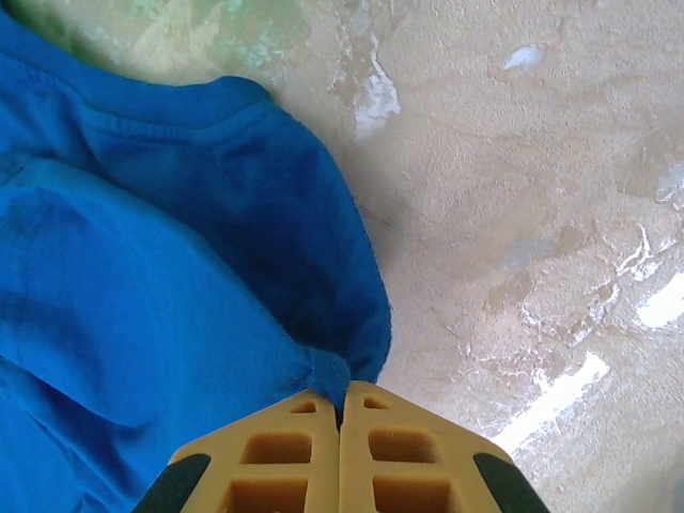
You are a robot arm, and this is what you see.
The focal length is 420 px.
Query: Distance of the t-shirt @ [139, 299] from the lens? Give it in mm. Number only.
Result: 184
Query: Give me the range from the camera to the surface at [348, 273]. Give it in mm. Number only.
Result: 149
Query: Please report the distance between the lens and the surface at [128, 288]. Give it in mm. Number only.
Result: 185
